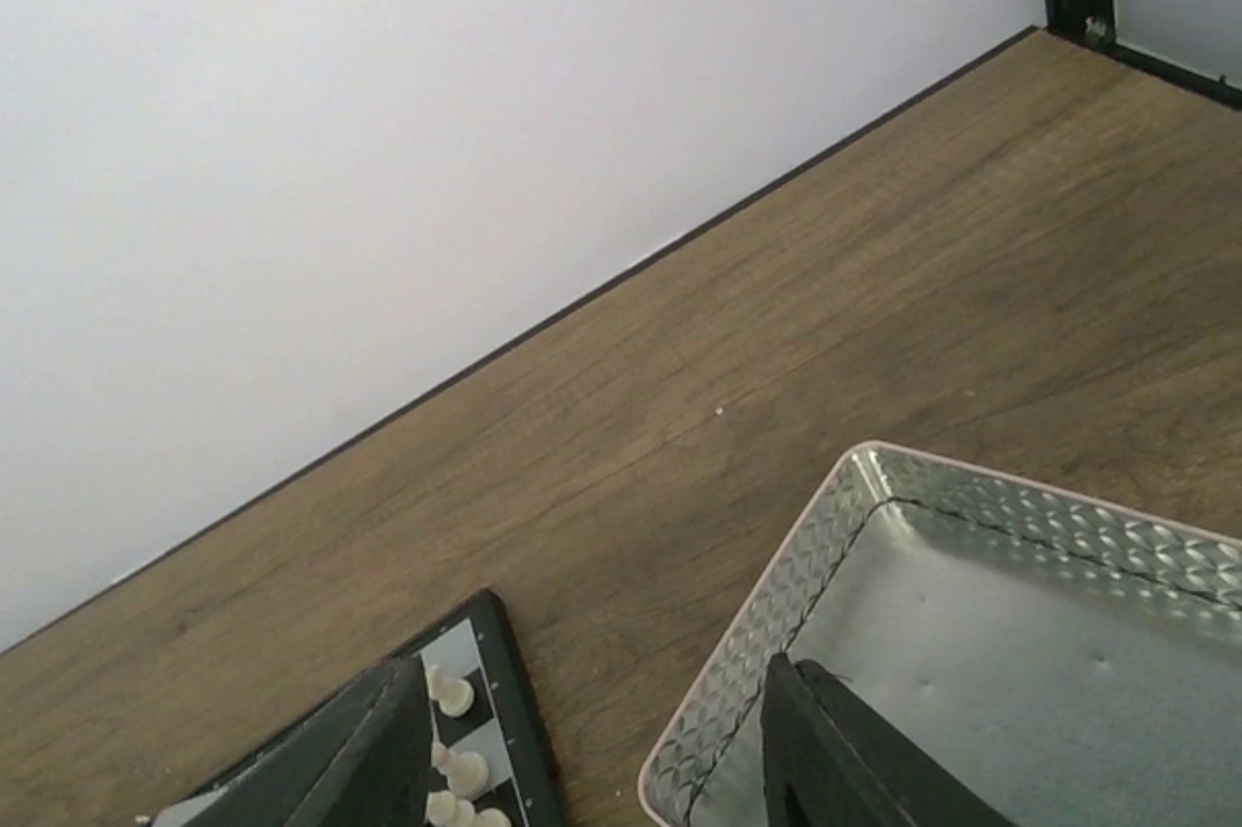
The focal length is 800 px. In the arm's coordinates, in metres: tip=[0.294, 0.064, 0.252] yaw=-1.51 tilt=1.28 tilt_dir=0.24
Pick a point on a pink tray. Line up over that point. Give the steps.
Pink tray: pixel (750, 639)
Going straight down, the gripper lands: below the image
Gap right in the image: about -0.043 m
Gap up in the image: about 0.126 m
Image right, in the arm's axes = (cos(yaw), sin(yaw)) = (cos(-1.51), sin(-1.51)) = (0.061, -0.998)
Image up, in the arm's axes = (-sin(yaw), cos(yaw)) = (0.998, 0.061)
Move = gap right * image right + gap up * image up = -0.043 * (0.061, -0.998) + 0.126 * (0.998, 0.061) = (0.123, 0.051) m
Goal = tip + move = (0.294, 0.064) + (0.123, 0.051) = (0.417, 0.115) m
Distance to move = sqrt(0.123^2 + 0.051^2) = 0.133 m
Lined up before moving (within 0.02 m)? 0.133 >= 0.02, so no
